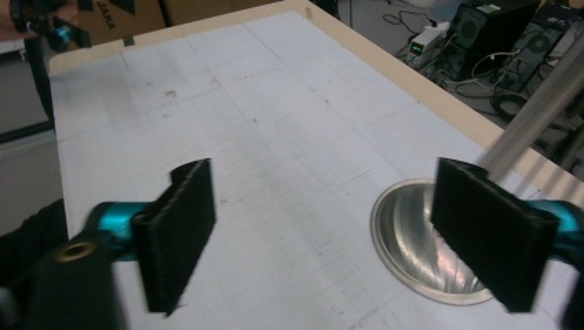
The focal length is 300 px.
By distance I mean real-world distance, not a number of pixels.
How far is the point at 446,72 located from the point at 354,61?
1.306 meters

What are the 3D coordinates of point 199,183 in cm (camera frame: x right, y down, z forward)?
(-2.7, 0.6, 8.7)

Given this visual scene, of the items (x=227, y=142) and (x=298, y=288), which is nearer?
(x=298, y=288)

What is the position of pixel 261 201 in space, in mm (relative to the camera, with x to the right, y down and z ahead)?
(-36, 43, 349)

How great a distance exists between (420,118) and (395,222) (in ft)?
0.632

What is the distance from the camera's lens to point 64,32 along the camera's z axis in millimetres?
349

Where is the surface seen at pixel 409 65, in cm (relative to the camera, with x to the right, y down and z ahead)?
(64.5, -54.4, 163.1)

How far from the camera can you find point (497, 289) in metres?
0.070

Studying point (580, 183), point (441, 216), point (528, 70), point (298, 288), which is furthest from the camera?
point (528, 70)

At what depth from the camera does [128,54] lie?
56.7 cm

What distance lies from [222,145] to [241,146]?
0.027 m

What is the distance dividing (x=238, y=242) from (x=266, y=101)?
0.241 m

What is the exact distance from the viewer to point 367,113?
17.79 inches

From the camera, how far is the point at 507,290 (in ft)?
0.221

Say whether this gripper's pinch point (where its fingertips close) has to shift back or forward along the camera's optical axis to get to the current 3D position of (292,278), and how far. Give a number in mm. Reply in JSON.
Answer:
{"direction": "forward", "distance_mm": 179}

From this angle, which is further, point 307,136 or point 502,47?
point 502,47

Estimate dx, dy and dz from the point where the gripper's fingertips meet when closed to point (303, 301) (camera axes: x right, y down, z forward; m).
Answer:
(0.002, 0.121, 0.165)

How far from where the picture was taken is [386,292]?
0.927 feet

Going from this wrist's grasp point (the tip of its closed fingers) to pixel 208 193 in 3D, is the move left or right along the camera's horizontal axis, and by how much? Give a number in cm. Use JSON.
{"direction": "left", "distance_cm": 3.5}

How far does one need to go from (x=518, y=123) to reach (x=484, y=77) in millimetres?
1693

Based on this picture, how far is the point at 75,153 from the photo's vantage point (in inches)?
15.79

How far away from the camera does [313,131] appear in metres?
0.427

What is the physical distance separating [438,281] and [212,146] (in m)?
0.309

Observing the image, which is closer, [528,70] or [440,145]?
[440,145]

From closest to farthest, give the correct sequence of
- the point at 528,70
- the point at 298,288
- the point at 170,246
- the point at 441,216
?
the point at 170,246
the point at 441,216
the point at 298,288
the point at 528,70

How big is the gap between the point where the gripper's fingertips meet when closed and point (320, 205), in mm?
238

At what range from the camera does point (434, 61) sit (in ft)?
5.391
